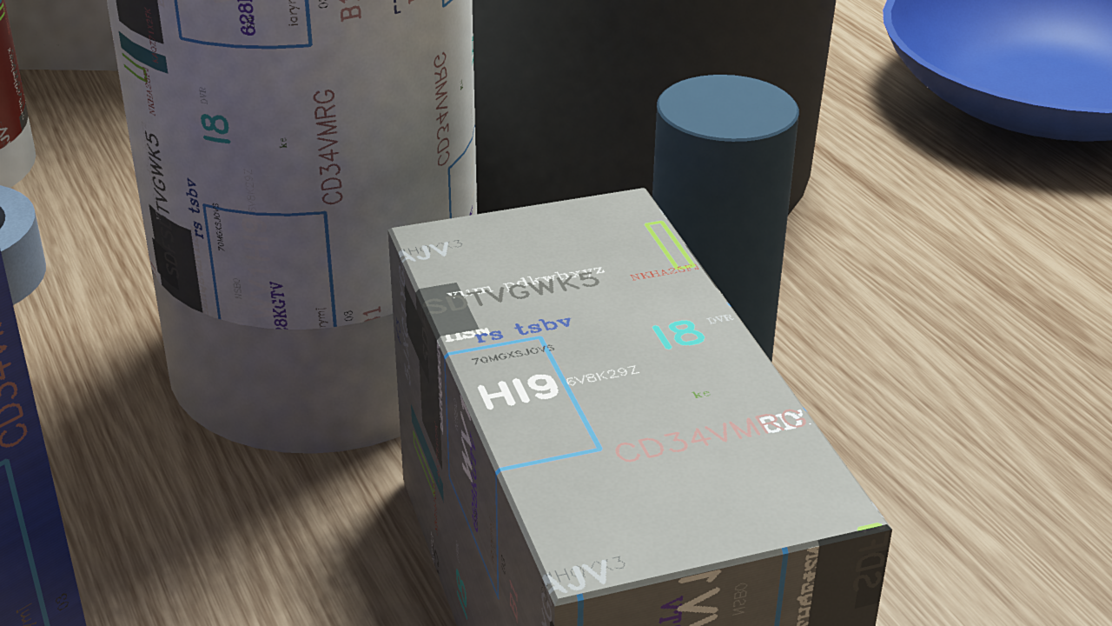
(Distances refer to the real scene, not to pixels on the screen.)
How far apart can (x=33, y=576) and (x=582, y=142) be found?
22.2 centimetres

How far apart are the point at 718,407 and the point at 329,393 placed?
0.13m

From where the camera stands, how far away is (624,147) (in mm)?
456

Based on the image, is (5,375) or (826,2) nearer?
(5,375)

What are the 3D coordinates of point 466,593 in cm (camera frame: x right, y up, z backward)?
(-1.9, -6.1, -34.3)

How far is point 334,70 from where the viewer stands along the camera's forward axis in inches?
13.93

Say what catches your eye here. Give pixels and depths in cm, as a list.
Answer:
- box (612,433): 30.0 cm

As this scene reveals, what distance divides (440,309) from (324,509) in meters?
0.09

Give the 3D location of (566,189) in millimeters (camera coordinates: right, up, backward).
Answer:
(3, 36, -463)

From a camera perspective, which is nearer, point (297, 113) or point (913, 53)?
point (297, 113)

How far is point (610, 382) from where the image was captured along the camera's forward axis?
1.028ft

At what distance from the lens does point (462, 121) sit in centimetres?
39.2

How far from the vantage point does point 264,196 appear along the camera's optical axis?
0.37m

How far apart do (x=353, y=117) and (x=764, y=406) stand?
0.12 meters

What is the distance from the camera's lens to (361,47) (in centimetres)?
35.3

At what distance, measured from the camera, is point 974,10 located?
0.62 metres

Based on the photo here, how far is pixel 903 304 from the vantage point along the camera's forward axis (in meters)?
0.47

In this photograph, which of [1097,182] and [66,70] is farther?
[66,70]
